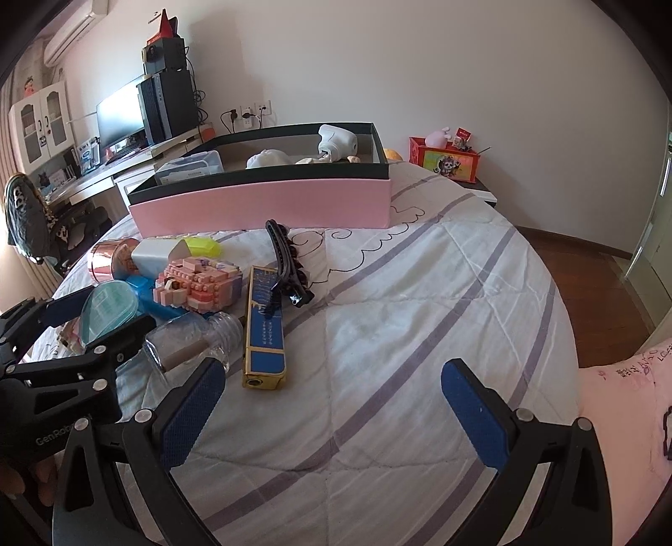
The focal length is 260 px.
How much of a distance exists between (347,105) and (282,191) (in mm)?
1206

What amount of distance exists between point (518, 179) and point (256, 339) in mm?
1739

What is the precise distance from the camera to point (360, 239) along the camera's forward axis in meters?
0.20

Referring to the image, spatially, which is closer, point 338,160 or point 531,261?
point 531,261

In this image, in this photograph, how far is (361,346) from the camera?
0.13 meters

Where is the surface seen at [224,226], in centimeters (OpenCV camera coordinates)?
(-10.4, -5.9, 23.1)

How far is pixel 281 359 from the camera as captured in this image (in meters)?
0.12

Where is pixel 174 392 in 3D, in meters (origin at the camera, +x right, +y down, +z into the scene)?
(-0.056, 0.037, 0.075)

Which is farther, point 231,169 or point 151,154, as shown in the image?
point 151,154

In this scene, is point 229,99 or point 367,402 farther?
point 229,99

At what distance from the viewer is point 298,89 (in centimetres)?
101.4

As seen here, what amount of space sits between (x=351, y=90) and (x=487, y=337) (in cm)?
133.4

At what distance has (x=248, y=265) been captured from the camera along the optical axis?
190 millimetres

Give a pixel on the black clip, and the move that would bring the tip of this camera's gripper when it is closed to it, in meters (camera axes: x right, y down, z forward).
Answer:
(286,261), offset (-0.030, -0.053, 0.036)

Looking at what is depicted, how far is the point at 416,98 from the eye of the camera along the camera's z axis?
3.265ft

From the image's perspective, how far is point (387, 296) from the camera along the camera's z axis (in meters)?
0.16

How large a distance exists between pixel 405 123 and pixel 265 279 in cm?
133.3

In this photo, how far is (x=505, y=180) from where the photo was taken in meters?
1.21

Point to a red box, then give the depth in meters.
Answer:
(444, 157), 1.018 meters

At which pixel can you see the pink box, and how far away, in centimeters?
(260, 205), 21.3 centimeters
